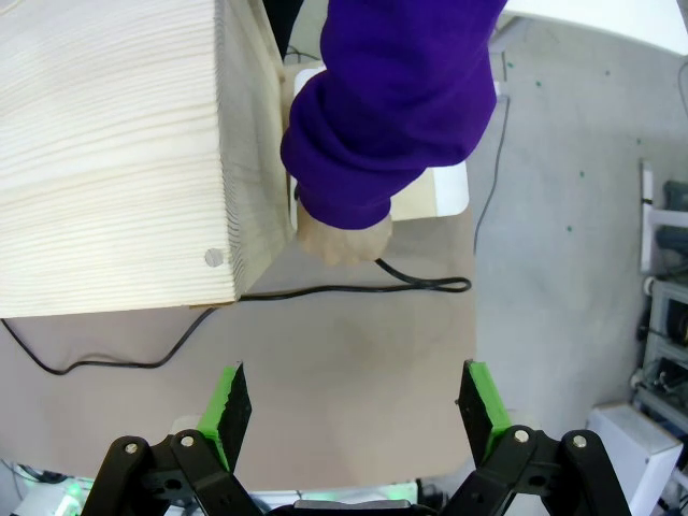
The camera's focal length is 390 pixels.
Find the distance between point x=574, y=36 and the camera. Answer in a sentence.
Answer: The camera is 1.30 meters from point x=574, y=36.
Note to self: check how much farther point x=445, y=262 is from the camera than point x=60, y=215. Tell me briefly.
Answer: Roughly 0.36 meters farther from the camera.
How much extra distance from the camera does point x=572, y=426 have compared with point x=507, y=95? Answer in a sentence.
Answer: I'd say 0.25 meters.
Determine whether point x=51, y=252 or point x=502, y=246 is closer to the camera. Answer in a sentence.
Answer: Point x=51, y=252 is the nearer one.
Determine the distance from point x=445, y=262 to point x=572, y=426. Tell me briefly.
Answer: Best guess: 1.69 meters.
